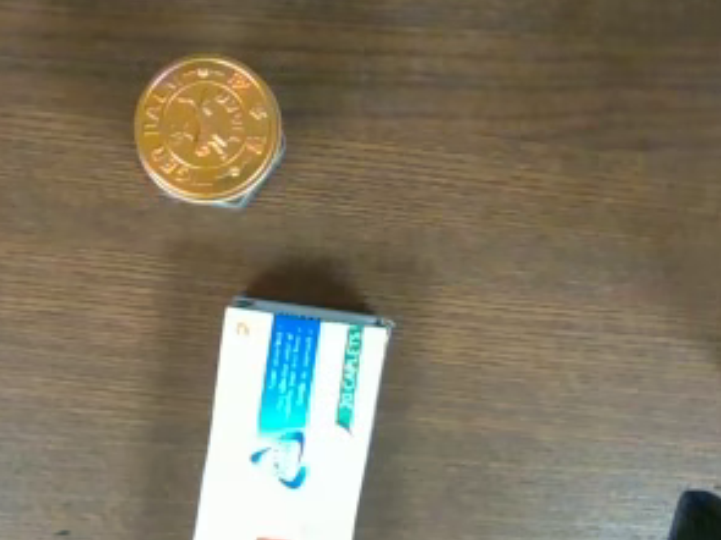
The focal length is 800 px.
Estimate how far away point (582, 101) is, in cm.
26.7
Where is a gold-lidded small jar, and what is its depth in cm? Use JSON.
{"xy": [206, 113], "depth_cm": 21.3}
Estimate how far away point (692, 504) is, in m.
0.091
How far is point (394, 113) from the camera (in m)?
0.265
